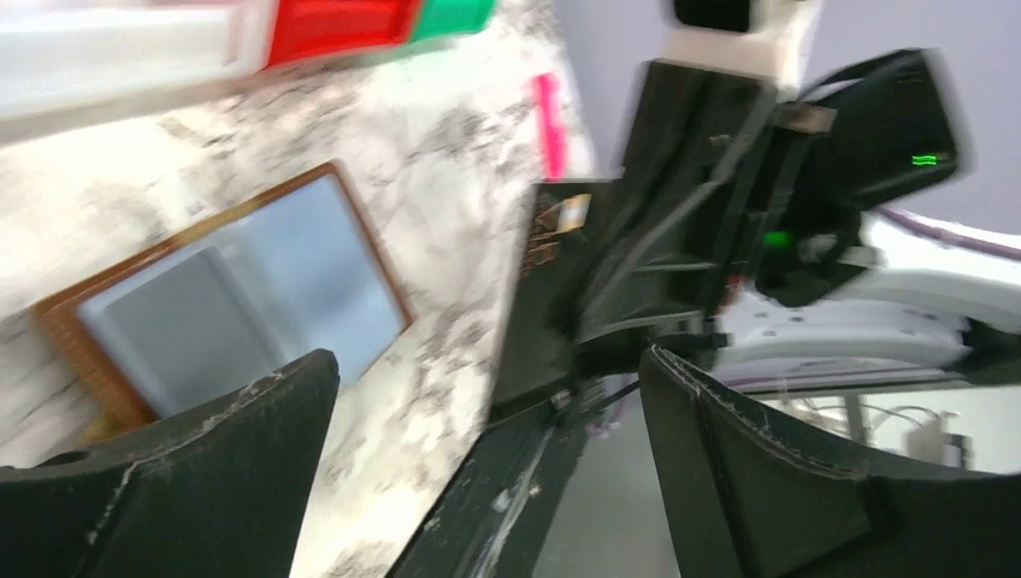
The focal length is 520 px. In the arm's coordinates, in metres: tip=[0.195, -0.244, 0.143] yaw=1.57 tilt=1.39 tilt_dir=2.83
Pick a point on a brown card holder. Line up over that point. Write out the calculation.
Brown card holder: at (65, 330)
Where the gripper would land: (214, 396)
Gap right in the picture ≈ -0.060 m
Gap up in the picture ≈ 0.011 m
Picture right, in the arm's axes = (cos(yaw), sin(yaw)) = (cos(1.57), sin(1.57)) = (0.001, 1.000)
Picture up, in the arm's axes = (-sin(yaw), cos(yaw)) = (-1.000, 0.001)
Move = gap right × picture right + gap up × picture up = -0.060 × (0.001, 1.000) + 0.011 × (-1.000, 0.001) = (-0.011, -0.060) m
New position = tip + move = (0.195, -0.244) + (-0.011, -0.060) = (0.184, -0.304) m
Distance to move = √((-0.011)² + (-0.060)²) = 0.061 m
Lined up before the move (within 0.02 m)? 0.061 ≥ 0.02, so no
